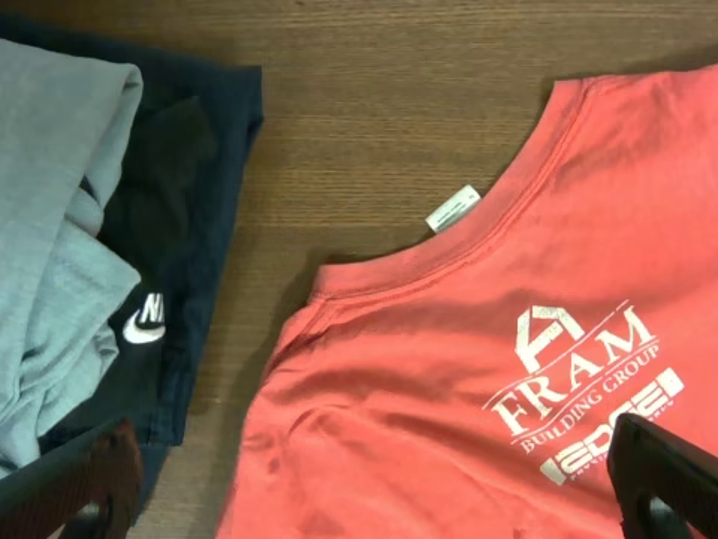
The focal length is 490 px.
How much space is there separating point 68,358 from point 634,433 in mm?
216

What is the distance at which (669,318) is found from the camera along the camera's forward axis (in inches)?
10.75

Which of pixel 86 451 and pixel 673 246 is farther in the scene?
pixel 673 246

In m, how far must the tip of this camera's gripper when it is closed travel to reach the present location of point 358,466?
0.196

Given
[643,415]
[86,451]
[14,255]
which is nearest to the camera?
[86,451]

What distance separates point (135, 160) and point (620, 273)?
10.42 inches

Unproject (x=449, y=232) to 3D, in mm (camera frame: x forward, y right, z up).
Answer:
(278, 52, 21)

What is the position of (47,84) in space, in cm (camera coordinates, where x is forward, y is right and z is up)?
(20.5, -12.9, 7.7)

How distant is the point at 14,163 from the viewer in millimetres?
201

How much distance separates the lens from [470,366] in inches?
10.85

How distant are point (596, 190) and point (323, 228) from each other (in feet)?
0.522

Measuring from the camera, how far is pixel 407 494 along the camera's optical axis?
274mm

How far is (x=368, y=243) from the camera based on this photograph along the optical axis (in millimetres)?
281

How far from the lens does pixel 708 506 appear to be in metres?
0.066

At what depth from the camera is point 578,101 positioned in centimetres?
27.4

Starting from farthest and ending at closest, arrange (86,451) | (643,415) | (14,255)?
(643,415) > (14,255) > (86,451)

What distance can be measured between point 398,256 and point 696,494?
8.47 inches

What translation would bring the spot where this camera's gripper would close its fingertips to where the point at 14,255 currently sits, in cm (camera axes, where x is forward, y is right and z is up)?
(10.3, -14.1, 4.0)

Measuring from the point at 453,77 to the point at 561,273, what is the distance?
13.0 centimetres

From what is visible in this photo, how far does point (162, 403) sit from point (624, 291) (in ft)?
0.857

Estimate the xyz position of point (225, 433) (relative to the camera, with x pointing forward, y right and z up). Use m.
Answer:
(0.281, -0.076, -0.094)

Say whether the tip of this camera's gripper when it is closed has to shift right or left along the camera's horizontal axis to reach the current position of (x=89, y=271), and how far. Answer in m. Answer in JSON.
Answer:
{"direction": "left", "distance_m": 0.116}

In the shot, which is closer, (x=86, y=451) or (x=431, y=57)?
(x=86, y=451)

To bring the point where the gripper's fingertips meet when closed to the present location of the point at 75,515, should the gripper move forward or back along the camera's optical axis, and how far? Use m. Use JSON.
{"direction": "back", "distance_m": 0.018}

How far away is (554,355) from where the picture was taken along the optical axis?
10.80 inches

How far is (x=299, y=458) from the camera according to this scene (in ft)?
0.902
